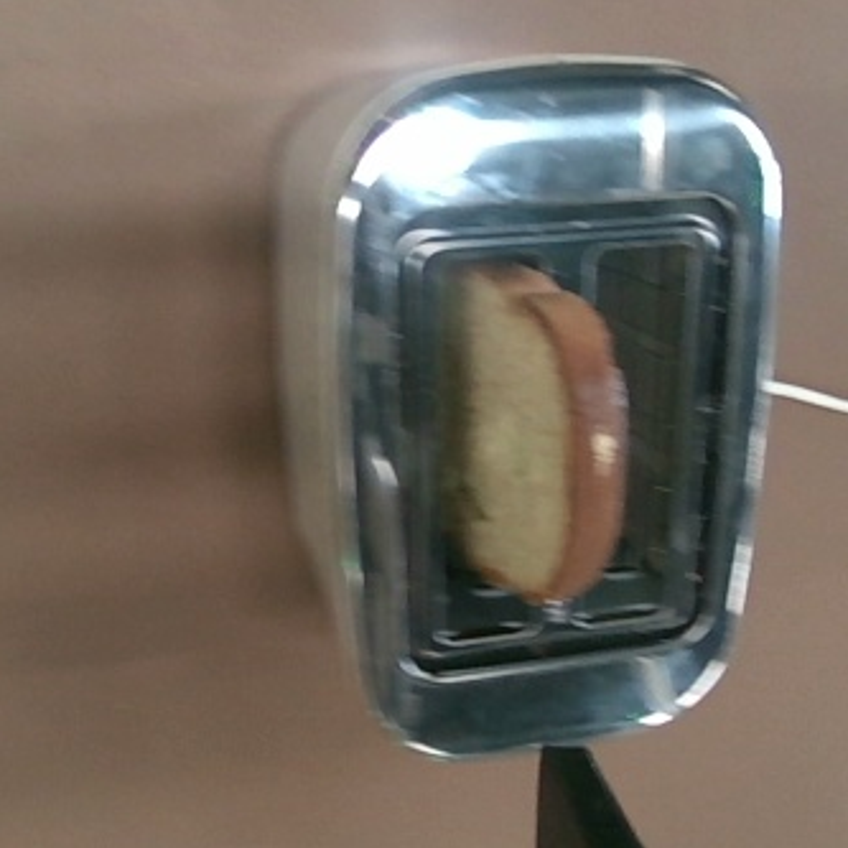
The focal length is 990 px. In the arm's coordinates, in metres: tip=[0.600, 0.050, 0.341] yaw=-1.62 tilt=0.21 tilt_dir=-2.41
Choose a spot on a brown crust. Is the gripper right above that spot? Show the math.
Brown crust: at (592, 380)
Where the gripper would land: (192, 350)
Gap right in the image ≈ 0.106 m
Gap up in the image ≈ 0.033 m, after correcting for the viewing angle (in raw pixels, the point is below the landing spot)
Image right, in the arm's axes = (cos(yaw), sin(yaw)) = (cos(-1.62), sin(-1.62)) = (-0.049, -0.999)
Image up, in the arm's axes = (-sin(yaw), cos(yaw)) = (0.999, -0.049)
Move = gap right * image right + gap up * image up = 0.106 * (-0.049, -0.999) + 0.033 * (0.999, -0.049) = (0.028, -0.108) m
Goal = tip + move = (0.600, 0.050) + (0.028, -0.108) = (0.628, -0.058) m
Distance to move = sqrt(0.028^2 + (-0.108)^2) = 0.112 m
Lined up (within 0.02 m)? 0.112 >= 0.02, so no
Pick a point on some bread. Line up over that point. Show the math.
Bread: at (536, 431)
Where the gripper would land: (192, 350)
Gap right in the image ≈ 0.096 m
Gap up in the image ≈ 0.016 m, after correcting for the viewing angle (in raw pixels, the point is below the landing spot)
Image right, in the arm's axes = (cos(yaw), sin(yaw)) = (cos(-1.62), sin(-1.62)) = (-0.049, -0.999)
Image up, in the arm's axes = (-sin(yaw), cos(yaw)) = (0.999, -0.049)
Move = gap right * image right + gap up * image up = 0.096 * (-0.049, -0.999) + 0.016 * (0.999, -0.049) = (0.011, -0.097) m
Goal = tip + move = (0.600, 0.050) + (0.011, -0.097) = (0.611, -0.047) m
Distance to move = sqrt(0.011^2 + (-0.097)^2) = 0.098 m
Lined up before moving (within 0.02 m)? 0.098 >= 0.02, so no
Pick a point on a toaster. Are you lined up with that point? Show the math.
Toaster: at (609, 174)
Where the gripper would land: (192, 350)
Gap right in the image ≈ 0.130 m
Gap up in the image ≈ 0.089 m
Image right, in the arm's axes = (cos(yaw), sin(yaw)) = (cos(-1.62), sin(-1.62)) = (-0.049, -0.999)
Image up, in the arm's axes = (-sin(yaw), cos(yaw)) = (0.999, -0.049)
Move = gap right * image right + gap up * image up = 0.130 * (-0.049, -0.999) + 0.089 * (0.999, -0.049) = (0.083, -0.134) m
Goal = tip + move = (0.600, 0.050) + (0.083, -0.134) = (0.683, -0.084) m
Distance to move = sqrt(0.083^2 + (-0.134)^2) = 0.158 m
Lined up (within 0.02 m)? 0.158 >= 0.02, so no
